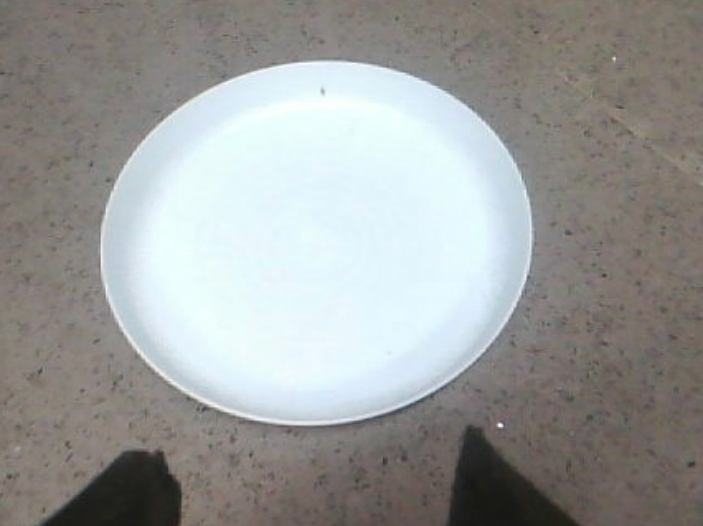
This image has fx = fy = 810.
Quick check: width of the whole round plate at column 316, row 238? Reply in plain English.
18.2 cm, roughly.
The whole round plate at column 316, row 238 is how far from the camera? Reply in plain English.
It's roughly 36.0 cm from the lens.
